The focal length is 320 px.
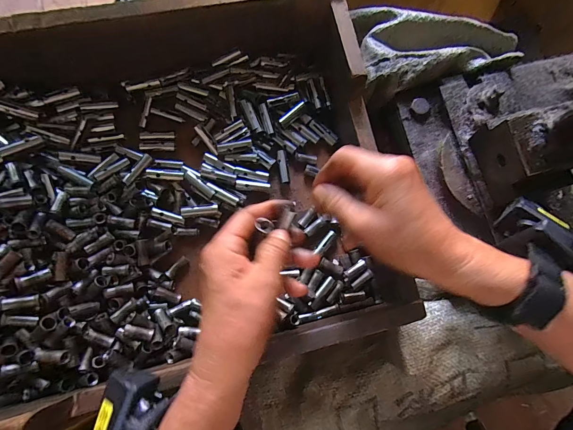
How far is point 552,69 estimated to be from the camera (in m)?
0.36

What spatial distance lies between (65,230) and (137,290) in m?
0.09

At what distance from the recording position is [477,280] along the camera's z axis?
21.8cm

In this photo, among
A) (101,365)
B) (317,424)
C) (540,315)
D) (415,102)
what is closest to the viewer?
(540,315)

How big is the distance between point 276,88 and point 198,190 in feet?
0.47

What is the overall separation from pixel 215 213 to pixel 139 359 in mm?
150

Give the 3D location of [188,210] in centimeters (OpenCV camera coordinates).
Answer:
(-9.9, -0.5, 32.8)

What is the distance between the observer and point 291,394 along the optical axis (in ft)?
1.06

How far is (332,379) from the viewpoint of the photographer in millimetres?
329

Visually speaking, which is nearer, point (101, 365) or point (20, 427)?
point (20, 427)

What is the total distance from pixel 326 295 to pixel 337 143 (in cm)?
16.6

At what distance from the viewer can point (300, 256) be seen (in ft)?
0.89

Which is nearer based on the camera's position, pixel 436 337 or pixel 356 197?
pixel 356 197

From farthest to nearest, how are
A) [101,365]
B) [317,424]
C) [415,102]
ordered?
[415,102], [317,424], [101,365]

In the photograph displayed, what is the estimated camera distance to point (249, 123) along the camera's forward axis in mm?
349

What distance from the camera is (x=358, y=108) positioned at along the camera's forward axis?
0.32 m

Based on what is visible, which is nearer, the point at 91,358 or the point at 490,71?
the point at 91,358

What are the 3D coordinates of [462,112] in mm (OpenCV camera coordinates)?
(180, -105, 331)

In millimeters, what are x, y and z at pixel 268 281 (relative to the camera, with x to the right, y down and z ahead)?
(-12, 45, 219)

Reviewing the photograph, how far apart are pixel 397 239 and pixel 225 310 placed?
5.01 inches

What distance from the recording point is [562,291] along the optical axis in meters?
0.21

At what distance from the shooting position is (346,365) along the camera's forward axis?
333 millimetres

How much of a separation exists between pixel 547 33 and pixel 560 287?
49.5 centimetres
